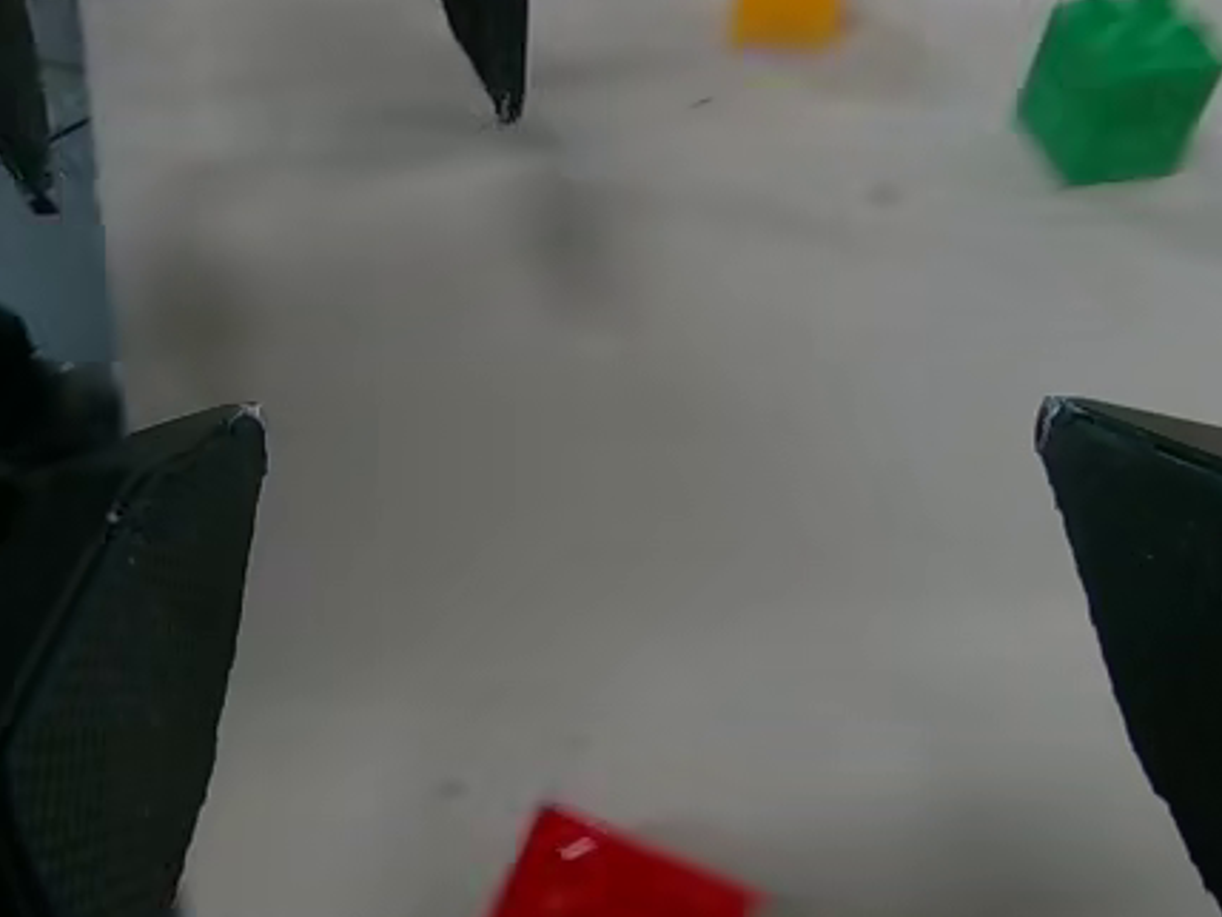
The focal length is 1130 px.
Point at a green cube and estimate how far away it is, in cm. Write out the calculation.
Position in the image: (1126, 66)
Endpoints: (1039, 48), (1197, 122)
Apparent span = √((1197 − 1039)² + (122 − 48)²) = 174 px
True span ≈ 4.1 cm
Depth = focal length × true span / apparent span = 1130 × 4.1 / 174 = 26.6 cm
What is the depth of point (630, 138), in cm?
28.6
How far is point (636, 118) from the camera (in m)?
0.29
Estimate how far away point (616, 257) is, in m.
0.26
